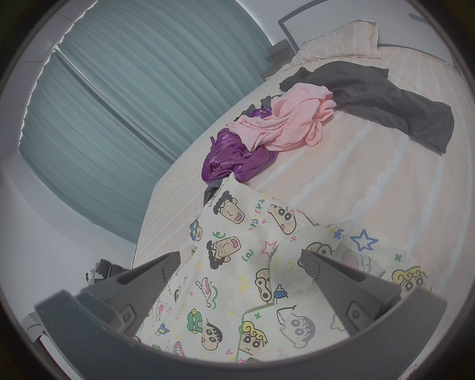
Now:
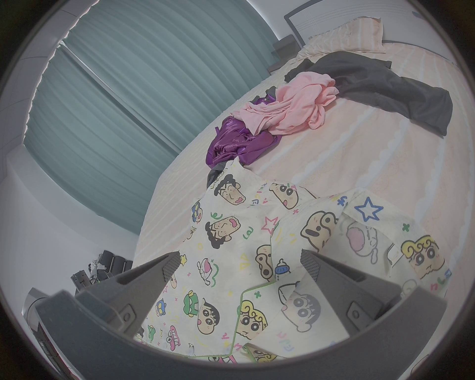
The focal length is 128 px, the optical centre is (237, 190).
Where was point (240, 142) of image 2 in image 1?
[236, 160]
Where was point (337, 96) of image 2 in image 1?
[334, 109]
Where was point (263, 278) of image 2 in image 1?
[263, 300]
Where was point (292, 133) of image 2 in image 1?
[289, 150]
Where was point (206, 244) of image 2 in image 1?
[205, 264]
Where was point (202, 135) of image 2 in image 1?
[197, 143]
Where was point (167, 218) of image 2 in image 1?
[164, 232]
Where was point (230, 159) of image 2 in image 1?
[226, 176]
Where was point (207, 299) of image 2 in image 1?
[209, 320]
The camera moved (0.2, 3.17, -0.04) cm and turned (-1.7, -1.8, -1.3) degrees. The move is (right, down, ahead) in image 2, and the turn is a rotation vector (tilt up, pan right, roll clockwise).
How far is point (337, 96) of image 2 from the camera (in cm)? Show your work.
Match in image 1: (334, 109)
Lens distortion: too large to triangulate
Depth: about 21.7 cm
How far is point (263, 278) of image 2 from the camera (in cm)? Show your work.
Match in image 1: (263, 300)
Lens distortion: too large to triangulate
Depth: about 13.0 cm
